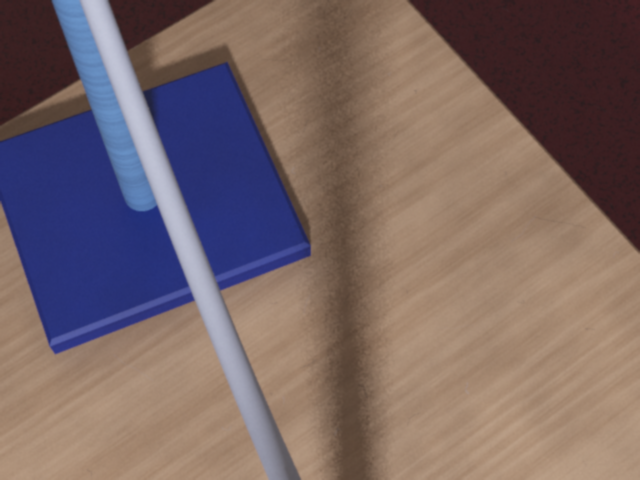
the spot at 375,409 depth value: 458 mm
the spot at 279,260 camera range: 474 mm
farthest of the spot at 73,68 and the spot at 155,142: the spot at 73,68
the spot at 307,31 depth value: 533 mm
